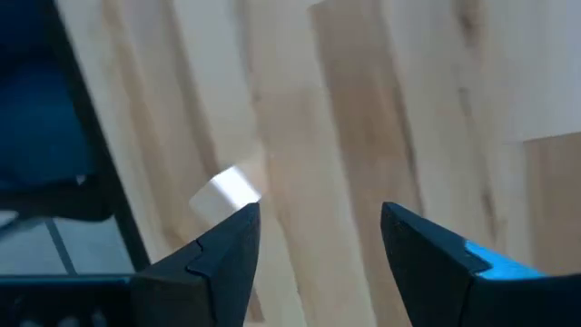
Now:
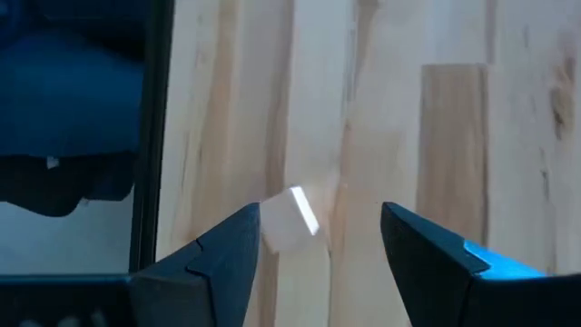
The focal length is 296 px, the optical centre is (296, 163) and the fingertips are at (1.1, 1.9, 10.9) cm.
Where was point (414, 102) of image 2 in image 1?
[311, 50]
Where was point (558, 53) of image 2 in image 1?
out of view
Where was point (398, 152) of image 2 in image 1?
[310, 109]
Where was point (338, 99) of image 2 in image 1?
[240, 72]
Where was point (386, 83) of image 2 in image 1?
[278, 39]
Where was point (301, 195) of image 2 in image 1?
[237, 174]
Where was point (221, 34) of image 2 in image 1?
[117, 45]
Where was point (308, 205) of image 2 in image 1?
[248, 182]
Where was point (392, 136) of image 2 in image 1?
[302, 96]
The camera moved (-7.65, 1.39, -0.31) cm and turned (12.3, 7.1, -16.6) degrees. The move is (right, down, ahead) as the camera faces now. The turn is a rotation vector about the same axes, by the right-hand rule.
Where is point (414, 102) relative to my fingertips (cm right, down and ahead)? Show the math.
Same point in image 1: (311, 50)
Lens distortion: small
Corrected for the turn = (311, 50) rotated by (-12.3, -7.1, 16.6) degrees = (296, 121)
Parallax in x = 296 − 414 = -118 px
Pixels from centre = 296 − 296 = 0 px
Depth = (focal length × move right − pixels from centre × move ahead) / parallax = (296 × (-7.65) − 0 × (-0.31)) / (-118) = (-2264.4 − 0) / (-118) = -2264.4 / (-118) = 19.2 cm
Right of the camera = (x − centre x) × depth / focal length = (414 − 296) × 19.2 / 296 = 7.7 cm
Down from the camera = (y − centre y) × depth / focal length = (102 − 163) × 19.2 / 296 = -4.0 cm
Offset = (right, down, depth) − fingertips = (7.7, -4.0, 19.2) − (1.1, 1.9, 10.9) = (6.6, -5.9, 8.3) cm
Would the fingertips close on that exact spot? no
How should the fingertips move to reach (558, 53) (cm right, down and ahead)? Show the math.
Same point in image 1: out of view, so can't triangulate
Depth ≈ 17.7 cm
Right of the camera ≈ 15.9 cm
Down from the camera ≈ -6.7 cm
Offset = (right, down, depth) − fingertips = (15.9, -6.7, 17.7) − (1.1, 1.9, 10.9) = (14.8, -8.6, 6.8) cm
Would the fingertips close on that exact spot? no
